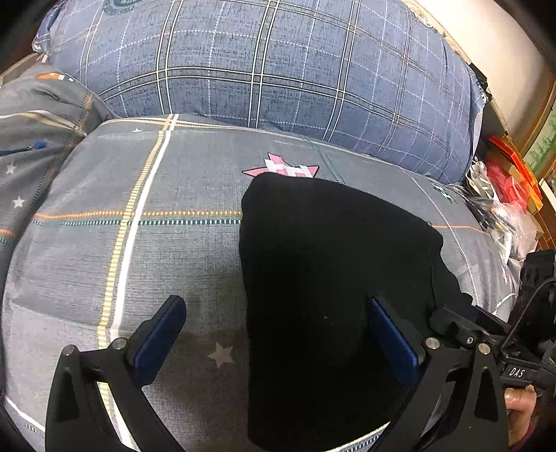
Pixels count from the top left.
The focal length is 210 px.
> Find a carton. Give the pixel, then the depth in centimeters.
There isn't a carton in this view.
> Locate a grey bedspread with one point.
(x=167, y=250)
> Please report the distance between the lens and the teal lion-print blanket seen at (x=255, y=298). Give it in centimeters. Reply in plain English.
I don't see a teal lion-print blanket.
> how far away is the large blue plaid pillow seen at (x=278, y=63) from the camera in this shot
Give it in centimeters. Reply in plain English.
Somewhere near 27.2 cm.
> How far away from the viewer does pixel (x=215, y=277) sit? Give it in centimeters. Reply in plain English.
It's 14.7 cm away.
